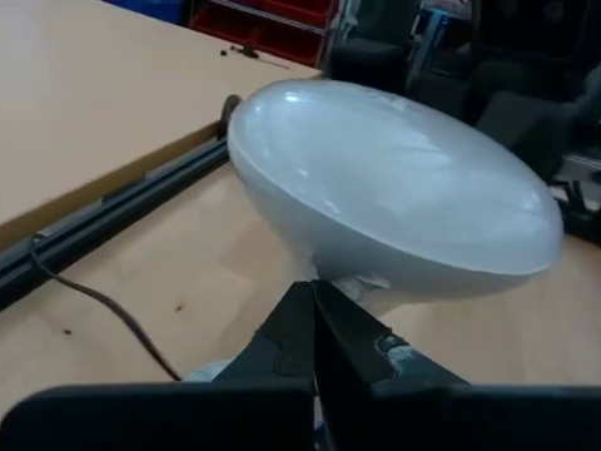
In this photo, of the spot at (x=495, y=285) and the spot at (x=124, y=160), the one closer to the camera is the spot at (x=495, y=285).
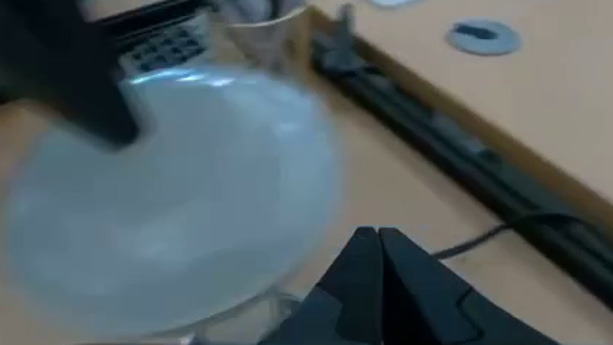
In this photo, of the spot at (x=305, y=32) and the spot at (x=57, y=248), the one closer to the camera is the spot at (x=57, y=248).
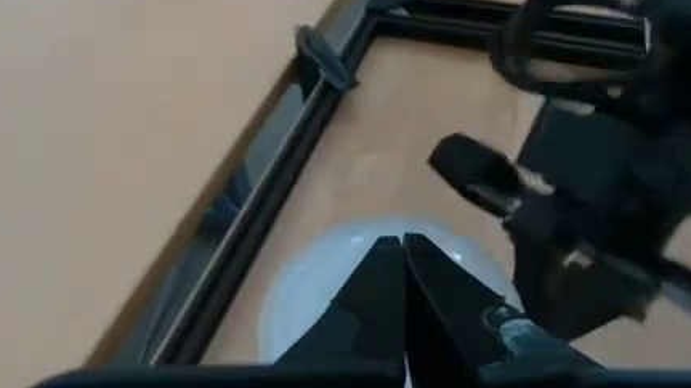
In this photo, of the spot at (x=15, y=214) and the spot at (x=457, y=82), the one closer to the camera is the spot at (x=15, y=214).
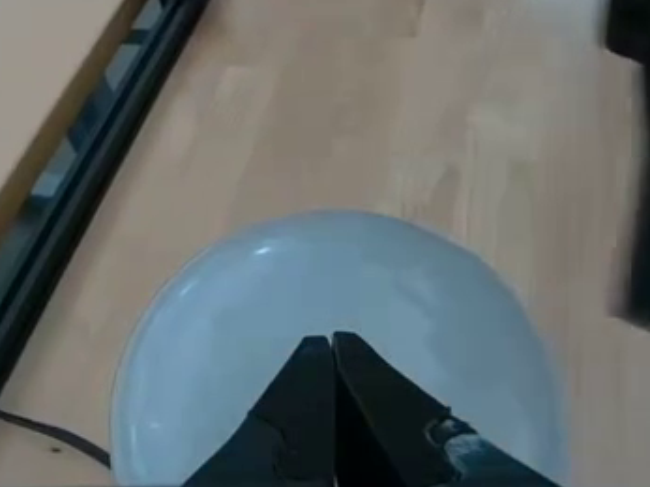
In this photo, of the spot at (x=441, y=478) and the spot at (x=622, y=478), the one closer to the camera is the spot at (x=441, y=478).
